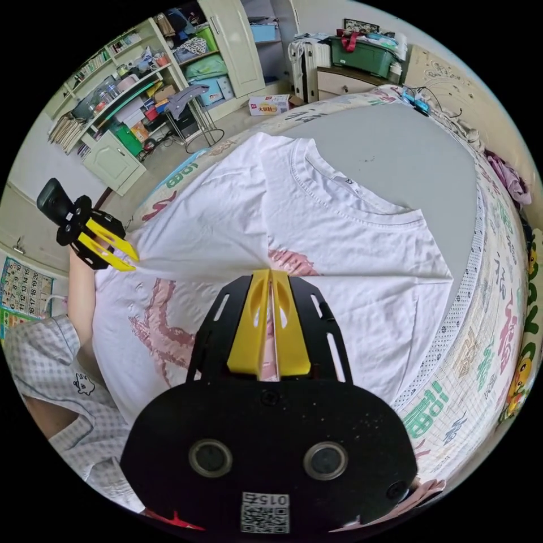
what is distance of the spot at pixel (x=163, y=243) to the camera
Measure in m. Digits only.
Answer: 0.227
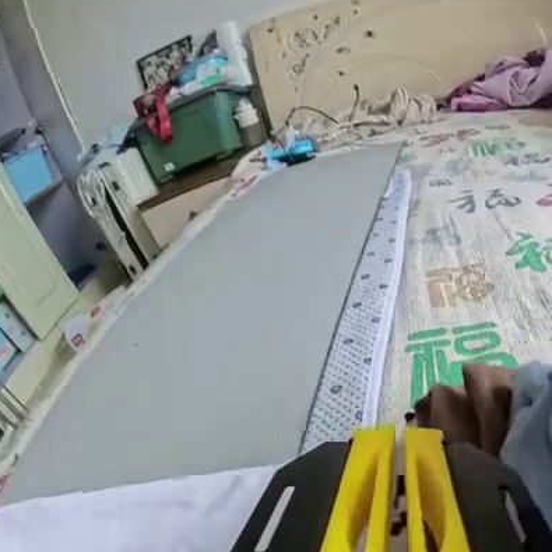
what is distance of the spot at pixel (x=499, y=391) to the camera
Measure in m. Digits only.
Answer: 0.173
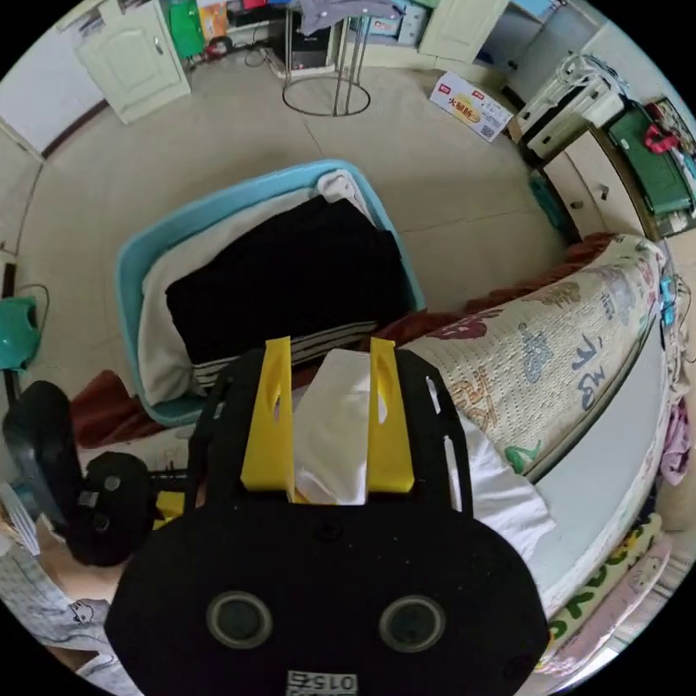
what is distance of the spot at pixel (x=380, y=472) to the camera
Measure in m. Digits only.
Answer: 0.062
